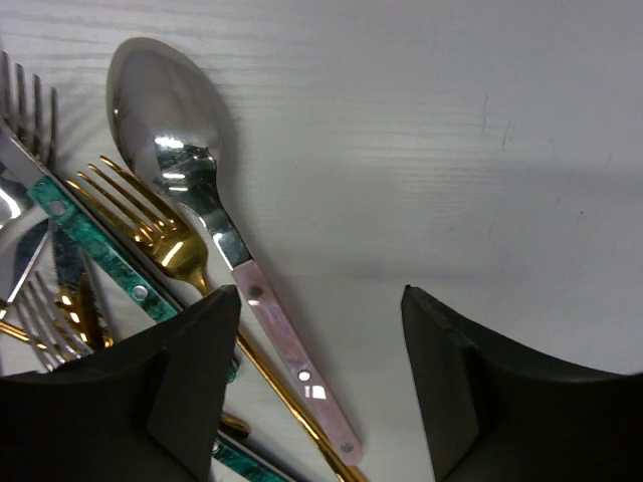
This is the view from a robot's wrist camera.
The distance from the camera to the point at (x=293, y=326) is 0.18 m.
From the point at (x=19, y=298) to the point at (x=102, y=86) it is 0.10 m.
Relative to the camera, the point at (x=520, y=28) sits at a depth of 0.15 m.
The point at (x=102, y=86) has a depth from the camera of 0.15 m.
The point at (x=332, y=106) appears at a camera distance of 0.16 m.
From where the picture was taken, the point at (x=353, y=73) is about 0.15 m away.
